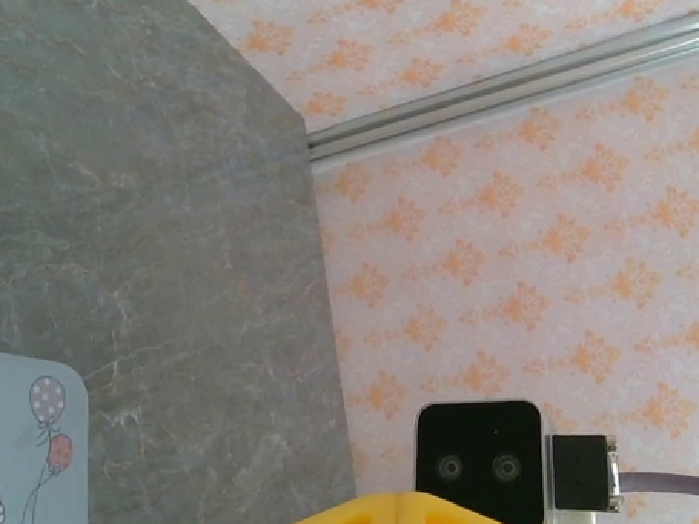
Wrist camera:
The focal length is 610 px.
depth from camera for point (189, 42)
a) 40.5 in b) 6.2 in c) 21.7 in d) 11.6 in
c) 21.7 in
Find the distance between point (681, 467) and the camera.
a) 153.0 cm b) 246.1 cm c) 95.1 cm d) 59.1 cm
d) 59.1 cm
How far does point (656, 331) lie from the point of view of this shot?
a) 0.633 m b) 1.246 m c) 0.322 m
a) 0.633 m
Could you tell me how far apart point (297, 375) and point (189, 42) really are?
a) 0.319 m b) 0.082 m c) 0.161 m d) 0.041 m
a) 0.319 m
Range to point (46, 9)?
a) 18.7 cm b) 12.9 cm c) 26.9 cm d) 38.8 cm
d) 38.8 cm
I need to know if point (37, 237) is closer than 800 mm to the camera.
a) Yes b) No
a) Yes
